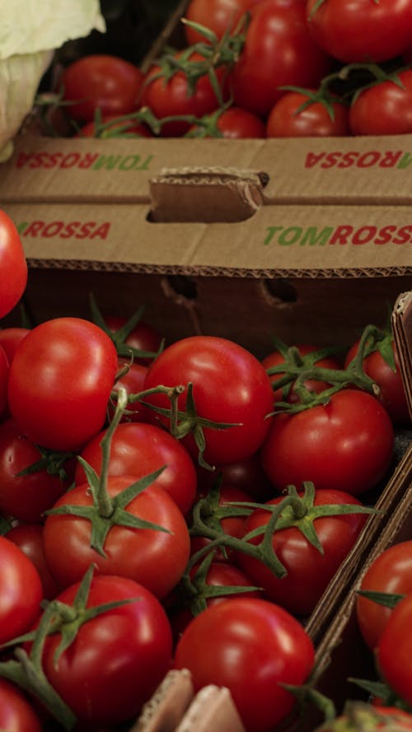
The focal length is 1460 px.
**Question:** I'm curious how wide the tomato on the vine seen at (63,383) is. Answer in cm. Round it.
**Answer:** I'd estimate 5 cm.

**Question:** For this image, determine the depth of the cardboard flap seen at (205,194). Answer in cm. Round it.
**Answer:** The camera is 101 cm from the cardboard flap seen at (205,194).

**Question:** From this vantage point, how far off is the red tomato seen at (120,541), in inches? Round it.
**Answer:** It's about 28 in away.

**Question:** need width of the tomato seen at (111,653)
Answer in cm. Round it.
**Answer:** That'd be about 7 cm.

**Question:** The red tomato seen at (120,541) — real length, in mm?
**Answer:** My estimate is 73 mm.

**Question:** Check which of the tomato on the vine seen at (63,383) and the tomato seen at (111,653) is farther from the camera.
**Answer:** Looks like the tomato on the vine.

